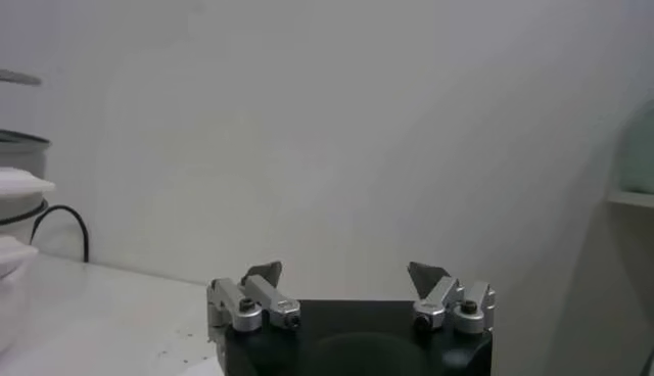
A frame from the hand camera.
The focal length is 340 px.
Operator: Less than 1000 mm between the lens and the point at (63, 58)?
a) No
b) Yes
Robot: b)
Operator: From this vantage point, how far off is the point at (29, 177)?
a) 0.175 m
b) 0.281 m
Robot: b)
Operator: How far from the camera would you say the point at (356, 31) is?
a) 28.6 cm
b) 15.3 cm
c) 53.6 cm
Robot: c)
